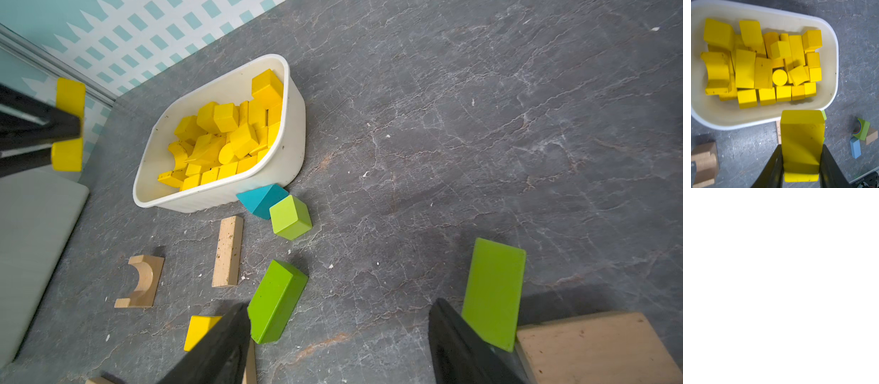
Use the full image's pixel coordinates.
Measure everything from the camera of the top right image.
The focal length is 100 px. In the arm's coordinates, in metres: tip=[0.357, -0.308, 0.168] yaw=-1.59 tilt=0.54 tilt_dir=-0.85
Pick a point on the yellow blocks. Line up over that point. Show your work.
Yellow blocks: pixel (763, 65)
Where the gripper would land: (800, 150)
Gap right in the picture ≈ -0.020 m
Gap up in the picture ≈ 0.084 m
Picture right, in the arm's axes = (cos(yaw), sin(yaw)) = (cos(-1.59), sin(-1.59)) = (-0.019, -1.000)
Picture up, in the arm's axes = (-sin(yaw), cos(yaw)) = (1.000, -0.019)
Move = gap right · picture right + gap up · picture up = -0.020 · (-0.019, -1.000) + 0.084 · (1.000, -0.019) = (0.084, 0.018) m
Target = tip + move = (0.357, -0.308) + (0.084, 0.018) = (0.441, -0.290) m
Length of the move = √(0.084² + 0.018²) = 0.086 m
Lined up already (within 0.02 m)? 0.086 ≥ 0.02, so no
